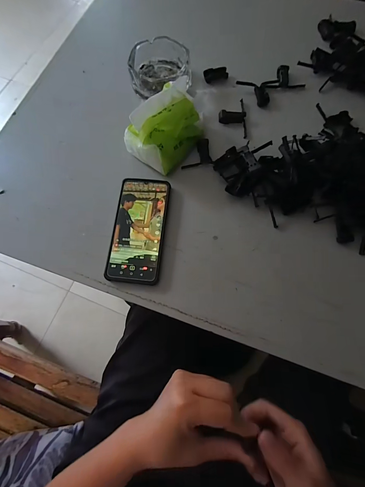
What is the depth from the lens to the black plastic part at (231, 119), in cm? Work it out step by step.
Opposite edges: (243, 103), (243, 138)
Actual size across the view ≈ 6.3 cm
Size in the image = 138 - 103 = 35 px
Focal length ≈ 250 px
Depth = focal length · actual size / size in the image = 250 · 6.3 / 35 = 45.0 cm
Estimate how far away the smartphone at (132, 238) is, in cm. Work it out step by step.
Opposite edges: (144, 179), (130, 283)
Actual size across the view ≈ 16.5 cm
Size in the image = √((144 - 130)² + (283 - 179)²) = 105 px
Depth = focal length · actual size / size in the image = 250 · 16.5 / 105 = 39.3 cm
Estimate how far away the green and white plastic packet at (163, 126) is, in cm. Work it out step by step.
Opposite edges: (131, 154), (191, 97)
Actual size across the view ≈ 13.2 cm
Size in the image = √((191 - 131)² + (154 - 97)²) = 83 px
Depth = focal length · actual size / size in the image = 250 · 13.2 / 83 = 39.8 cm
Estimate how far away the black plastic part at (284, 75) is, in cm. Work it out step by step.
Opposite edges: (261, 84), (305, 85)
Actual size across the view ≈ 8.5 cm
Size in the image = √((305 - 261)² + (85 - 84)²) = 44 px
Depth = focal length · actual size / size in the image = 250 · 8.5 / 44 = 48.3 cm
